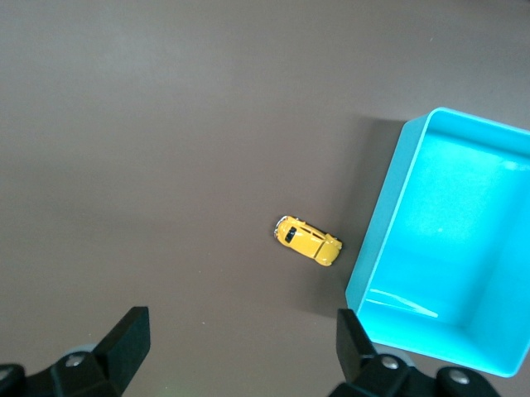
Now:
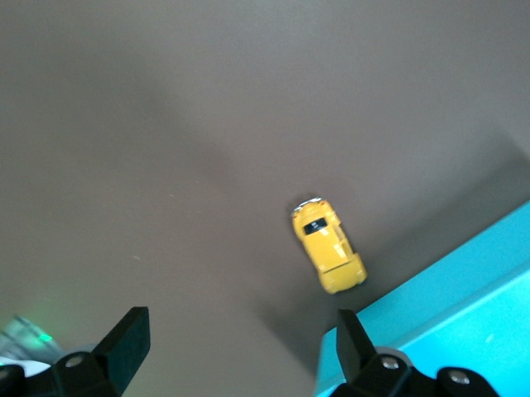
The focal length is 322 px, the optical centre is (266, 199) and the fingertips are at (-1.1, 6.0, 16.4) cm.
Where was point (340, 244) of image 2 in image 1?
[312, 234]
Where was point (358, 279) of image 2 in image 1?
[338, 248]
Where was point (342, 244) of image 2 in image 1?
[313, 234]
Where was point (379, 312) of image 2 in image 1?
[363, 255]
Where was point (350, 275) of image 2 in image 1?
[331, 248]
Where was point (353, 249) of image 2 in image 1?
[323, 232]
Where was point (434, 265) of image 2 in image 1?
[376, 208]
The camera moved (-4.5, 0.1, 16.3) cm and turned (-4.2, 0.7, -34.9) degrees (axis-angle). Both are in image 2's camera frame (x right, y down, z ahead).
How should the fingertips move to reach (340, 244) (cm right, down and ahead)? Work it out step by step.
Match in image 1: (312, 234)
Lens distortion: small
Without the rotation = (312, 234) rotated by (4.2, -0.7, 34.9) degrees = (287, 230)
Shift in x = 287 - 340 = -53 px
Pixels from centre = 287 - 266 = 21 px
Depth = (focal length × move right - pixels from centre × move ahead) / shift = (322 × (-4.5) - 21 × 16.3) / (-53) = (-1449 - 342.3) / (-53) = -1791.3 / (-53) = 33.8 cm
Right of the camera = (x - centre x) × depth / focal length = (340 - 266) × 33.8 / 322 = 7.8 cm
Down from the camera = (y - centre y) × depth / focal length = (244 - 199) × 33.8 / 322 = 4.7 cm
From the fingertips = (right, down, depth) - fingertips = (7.8, 4.7, 33.8) - (-1.1, 6.0, 16.4) = (8.9, -1.3, 17.4) cm
If I closed now, would that point be between the fingertips? no
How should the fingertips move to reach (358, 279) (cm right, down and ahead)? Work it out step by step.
Match in image 1: (338, 248)
Lens distortion: small
Without the rotation = (338, 248) rotated by (4.2, -0.7, 34.9) degrees = (300, 256)
Shift in x = 300 - 358 = -58 px
Pixels from centre = 300 - 266 = 34 px
Depth = (focal length × move right - pixels from centre × move ahead) / shift = (322 × (-4.5) - 34 × 16.3) / (-58) = (-1449 - 554.2) / (-58) = -2003.2 / (-58) = 34.5 cm
Right of the camera = (x - centre x) × depth / focal length = (358 - 266) × 34.5 / 322 = 9.9 cm
Down from the camera = (y - centre y) × depth / focal length = (279 - 199) × 34.5 / 322 = 8.6 cm
From the fingertips = (right, down, depth) - fingertips = (9.9, 8.6, 34.5) - (-1.1, 6.0, 16.4) = (11.0, 2.6, 18.1) cm
If I closed now, would that point be between the fingertips? no
